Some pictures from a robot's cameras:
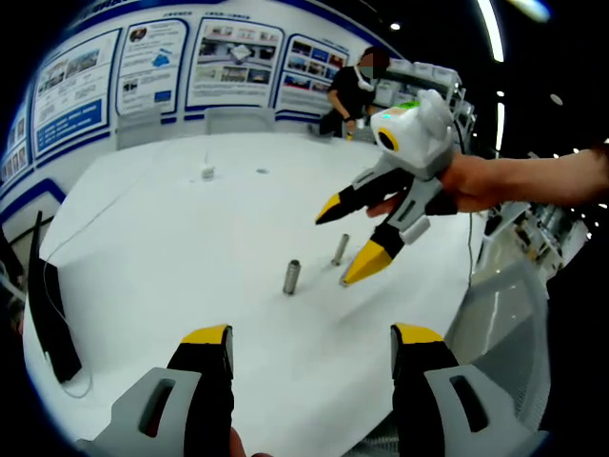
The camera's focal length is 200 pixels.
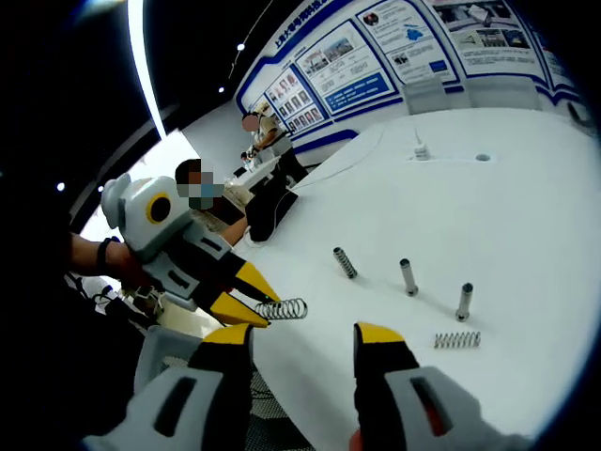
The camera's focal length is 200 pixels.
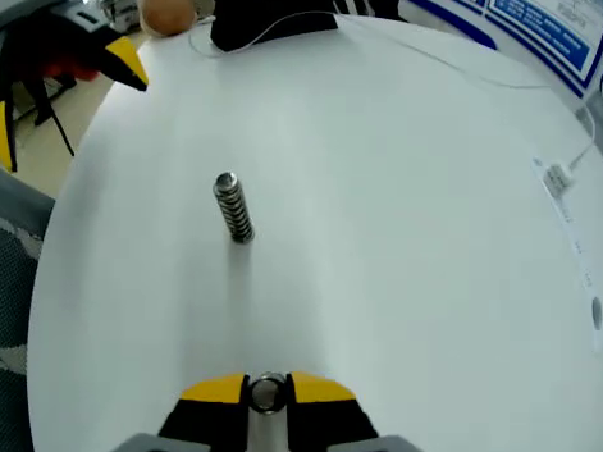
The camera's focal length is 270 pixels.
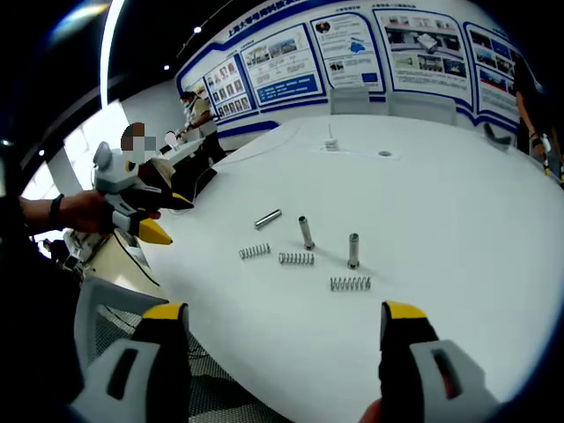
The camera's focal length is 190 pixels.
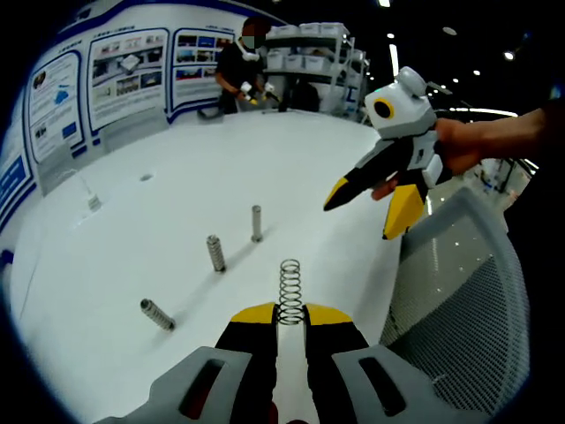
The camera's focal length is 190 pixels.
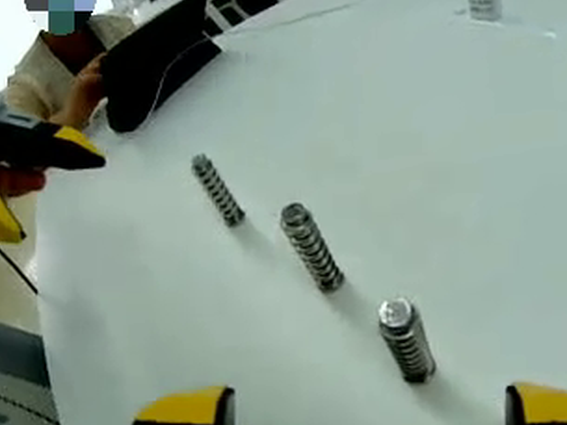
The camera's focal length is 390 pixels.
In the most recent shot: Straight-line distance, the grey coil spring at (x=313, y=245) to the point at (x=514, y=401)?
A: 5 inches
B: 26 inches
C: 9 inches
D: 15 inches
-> A: 5 inches
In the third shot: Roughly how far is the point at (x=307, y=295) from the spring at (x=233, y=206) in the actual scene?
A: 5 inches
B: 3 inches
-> B: 3 inches
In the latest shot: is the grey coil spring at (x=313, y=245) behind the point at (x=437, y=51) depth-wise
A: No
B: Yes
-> A: No
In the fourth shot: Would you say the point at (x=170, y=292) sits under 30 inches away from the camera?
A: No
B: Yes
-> B: Yes
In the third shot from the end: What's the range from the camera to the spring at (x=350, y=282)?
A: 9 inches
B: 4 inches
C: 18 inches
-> A: 9 inches
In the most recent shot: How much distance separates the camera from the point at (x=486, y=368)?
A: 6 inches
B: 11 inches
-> A: 6 inches
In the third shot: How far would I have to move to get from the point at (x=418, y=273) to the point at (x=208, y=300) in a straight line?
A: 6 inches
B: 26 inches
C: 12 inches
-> A: 6 inches
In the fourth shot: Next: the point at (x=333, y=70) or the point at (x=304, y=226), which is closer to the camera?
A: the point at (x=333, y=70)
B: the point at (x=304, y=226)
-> B: the point at (x=304, y=226)
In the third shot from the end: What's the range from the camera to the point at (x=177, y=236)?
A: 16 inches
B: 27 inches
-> A: 16 inches
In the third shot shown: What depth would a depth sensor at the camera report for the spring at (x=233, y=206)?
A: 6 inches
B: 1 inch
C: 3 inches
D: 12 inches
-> A: 6 inches
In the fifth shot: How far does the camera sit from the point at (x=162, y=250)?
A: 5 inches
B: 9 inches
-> B: 9 inches
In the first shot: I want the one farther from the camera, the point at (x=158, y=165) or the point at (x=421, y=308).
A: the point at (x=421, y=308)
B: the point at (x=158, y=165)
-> B: the point at (x=158, y=165)
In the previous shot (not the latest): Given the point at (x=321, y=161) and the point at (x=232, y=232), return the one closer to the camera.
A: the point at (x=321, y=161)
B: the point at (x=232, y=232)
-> B: the point at (x=232, y=232)
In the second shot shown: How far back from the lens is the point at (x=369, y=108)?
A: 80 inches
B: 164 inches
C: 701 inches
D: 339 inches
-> A: 80 inches
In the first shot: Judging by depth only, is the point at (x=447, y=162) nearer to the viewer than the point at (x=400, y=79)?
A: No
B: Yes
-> B: Yes
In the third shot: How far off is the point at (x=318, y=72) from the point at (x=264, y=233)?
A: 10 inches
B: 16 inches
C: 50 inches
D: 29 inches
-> A: 10 inches
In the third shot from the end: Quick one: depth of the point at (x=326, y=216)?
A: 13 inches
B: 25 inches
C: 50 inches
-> A: 13 inches
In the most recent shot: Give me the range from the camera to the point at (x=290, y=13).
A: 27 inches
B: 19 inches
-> A: 27 inches
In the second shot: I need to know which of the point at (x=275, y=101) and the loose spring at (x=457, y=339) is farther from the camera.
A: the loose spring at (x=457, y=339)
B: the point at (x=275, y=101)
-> B: the point at (x=275, y=101)
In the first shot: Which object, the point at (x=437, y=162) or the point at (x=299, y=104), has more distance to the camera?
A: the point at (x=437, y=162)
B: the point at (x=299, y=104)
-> B: the point at (x=299, y=104)
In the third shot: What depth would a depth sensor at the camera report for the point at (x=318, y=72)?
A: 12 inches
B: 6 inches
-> A: 12 inches
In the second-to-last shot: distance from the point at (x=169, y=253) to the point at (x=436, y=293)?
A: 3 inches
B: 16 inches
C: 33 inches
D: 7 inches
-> B: 16 inches
